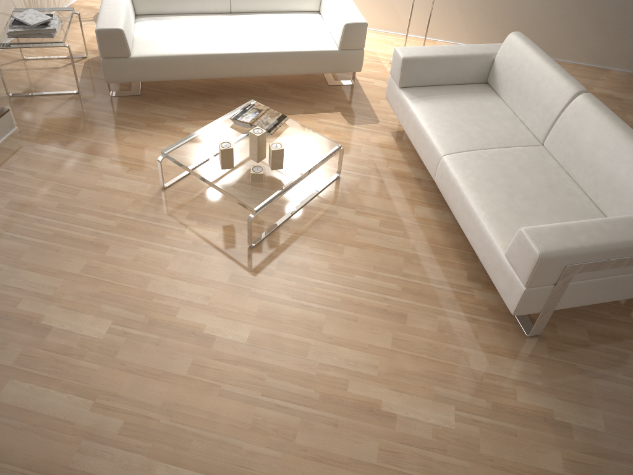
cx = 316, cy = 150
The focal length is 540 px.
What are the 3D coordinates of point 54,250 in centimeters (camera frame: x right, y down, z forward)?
(-130, 49, 268)

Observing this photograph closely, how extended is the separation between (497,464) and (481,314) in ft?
2.21

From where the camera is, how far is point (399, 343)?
241cm

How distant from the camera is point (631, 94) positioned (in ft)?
14.3

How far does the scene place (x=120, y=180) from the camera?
3113 mm

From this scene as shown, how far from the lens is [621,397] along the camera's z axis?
7.48ft

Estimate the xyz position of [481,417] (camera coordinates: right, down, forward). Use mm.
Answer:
(659, 1068, 2167)

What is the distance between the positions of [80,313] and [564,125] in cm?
254

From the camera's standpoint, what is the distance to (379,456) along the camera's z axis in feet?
6.64

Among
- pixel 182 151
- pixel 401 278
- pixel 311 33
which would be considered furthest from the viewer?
pixel 311 33

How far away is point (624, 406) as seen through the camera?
2251 millimetres

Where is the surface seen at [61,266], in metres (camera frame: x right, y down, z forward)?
(-1.23, 0.55, 2.60)

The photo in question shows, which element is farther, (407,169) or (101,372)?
(407,169)

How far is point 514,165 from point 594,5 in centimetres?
237

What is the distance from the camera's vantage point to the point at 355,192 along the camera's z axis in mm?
3182

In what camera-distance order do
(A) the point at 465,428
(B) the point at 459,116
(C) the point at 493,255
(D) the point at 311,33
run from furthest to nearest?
(D) the point at 311,33
(B) the point at 459,116
(C) the point at 493,255
(A) the point at 465,428

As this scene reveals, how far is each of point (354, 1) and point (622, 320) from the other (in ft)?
10.8

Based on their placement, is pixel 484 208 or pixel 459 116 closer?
pixel 484 208

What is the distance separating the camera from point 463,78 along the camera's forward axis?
349 cm

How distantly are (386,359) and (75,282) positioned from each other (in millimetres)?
1473

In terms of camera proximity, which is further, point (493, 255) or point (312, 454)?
point (493, 255)

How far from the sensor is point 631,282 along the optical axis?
7.78 feet

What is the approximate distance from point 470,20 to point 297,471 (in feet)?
12.6
